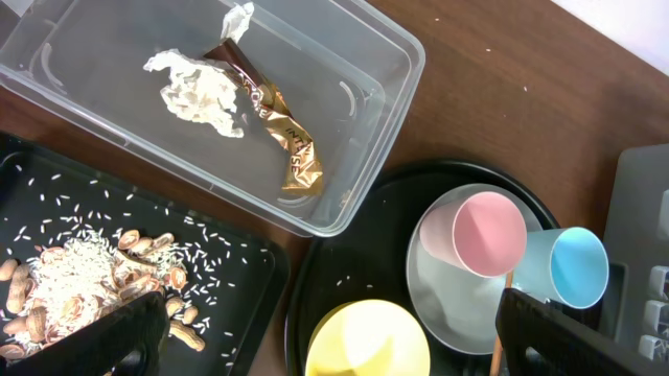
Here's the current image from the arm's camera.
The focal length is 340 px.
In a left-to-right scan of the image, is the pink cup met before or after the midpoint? after
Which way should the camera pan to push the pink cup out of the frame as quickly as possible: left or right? left
